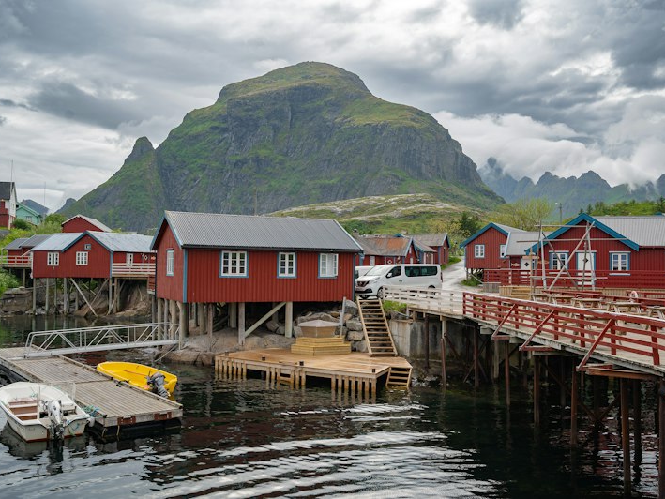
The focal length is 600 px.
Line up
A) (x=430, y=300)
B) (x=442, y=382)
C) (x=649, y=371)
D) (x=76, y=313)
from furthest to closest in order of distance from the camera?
(x=76, y=313) > (x=430, y=300) > (x=442, y=382) > (x=649, y=371)

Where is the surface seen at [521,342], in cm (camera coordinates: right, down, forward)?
(732, 363, 2347)

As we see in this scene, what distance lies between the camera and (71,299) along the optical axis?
64.1 m

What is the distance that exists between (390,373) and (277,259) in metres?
10.1

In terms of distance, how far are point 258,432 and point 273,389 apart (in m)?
6.63

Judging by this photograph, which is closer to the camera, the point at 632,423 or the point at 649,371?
the point at 649,371

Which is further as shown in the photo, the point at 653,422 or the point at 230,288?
the point at 230,288

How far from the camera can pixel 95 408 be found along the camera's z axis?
20106mm

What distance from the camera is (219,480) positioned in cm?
1584

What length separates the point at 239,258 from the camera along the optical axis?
33.3m

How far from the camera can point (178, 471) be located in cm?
1661

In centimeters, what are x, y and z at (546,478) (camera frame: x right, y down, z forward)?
(576, 618, 1629)

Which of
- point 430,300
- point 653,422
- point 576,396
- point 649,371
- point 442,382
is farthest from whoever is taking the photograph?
point 430,300

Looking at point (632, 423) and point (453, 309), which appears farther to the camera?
point (453, 309)

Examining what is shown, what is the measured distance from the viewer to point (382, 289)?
3648cm

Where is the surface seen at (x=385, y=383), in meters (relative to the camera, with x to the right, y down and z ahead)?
(2.41, 6.13, 27.71)

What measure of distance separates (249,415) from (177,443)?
12.4ft

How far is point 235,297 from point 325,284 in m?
5.61

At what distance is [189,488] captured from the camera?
605 inches

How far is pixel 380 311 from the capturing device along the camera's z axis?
34.5 m

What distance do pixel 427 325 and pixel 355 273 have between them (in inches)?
300

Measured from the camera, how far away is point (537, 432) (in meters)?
20.5

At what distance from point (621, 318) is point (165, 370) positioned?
22.7 metres
